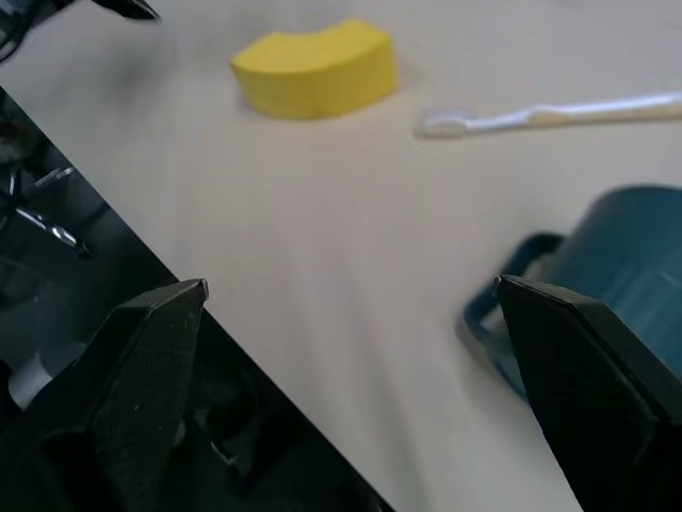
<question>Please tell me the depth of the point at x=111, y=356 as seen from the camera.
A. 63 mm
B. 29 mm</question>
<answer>A.</answer>
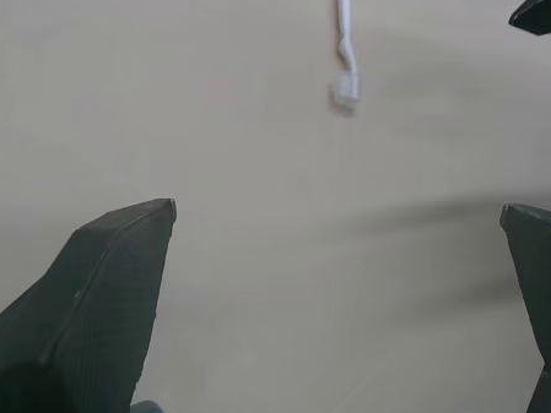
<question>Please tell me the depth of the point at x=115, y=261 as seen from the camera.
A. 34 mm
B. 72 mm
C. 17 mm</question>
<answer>B.</answer>
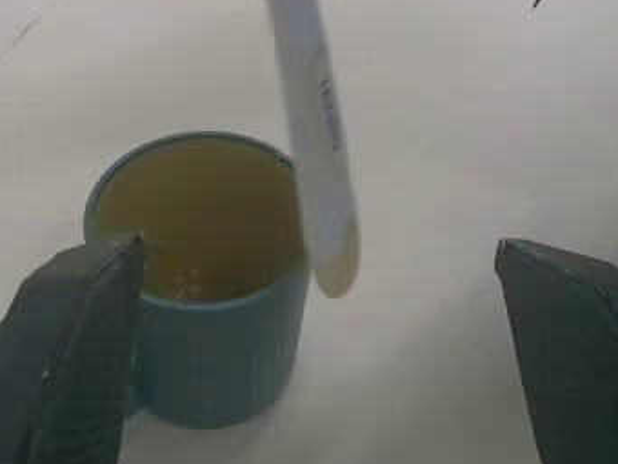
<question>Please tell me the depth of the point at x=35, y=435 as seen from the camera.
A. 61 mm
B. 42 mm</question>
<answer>A.</answer>
